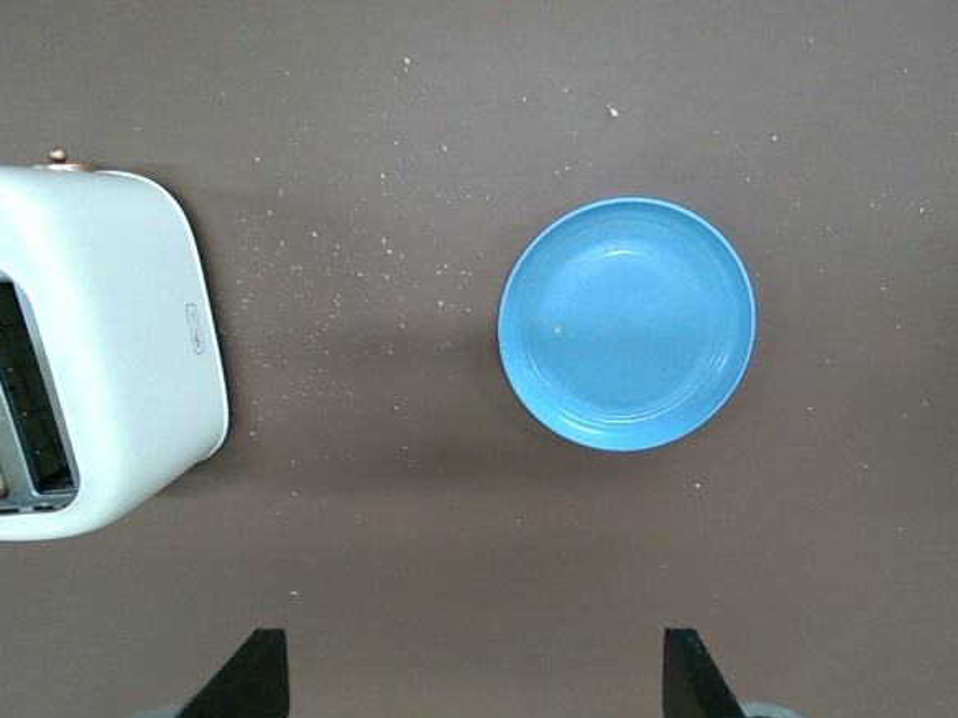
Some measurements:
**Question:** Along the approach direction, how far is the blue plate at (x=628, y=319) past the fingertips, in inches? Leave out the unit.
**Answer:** 13.8

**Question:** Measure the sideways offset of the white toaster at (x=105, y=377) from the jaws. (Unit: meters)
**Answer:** 0.235 left

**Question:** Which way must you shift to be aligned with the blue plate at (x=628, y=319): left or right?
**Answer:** right

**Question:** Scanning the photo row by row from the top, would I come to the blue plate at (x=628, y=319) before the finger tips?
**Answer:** yes

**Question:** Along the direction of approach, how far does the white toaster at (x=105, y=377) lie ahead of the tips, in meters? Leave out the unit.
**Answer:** 0.216

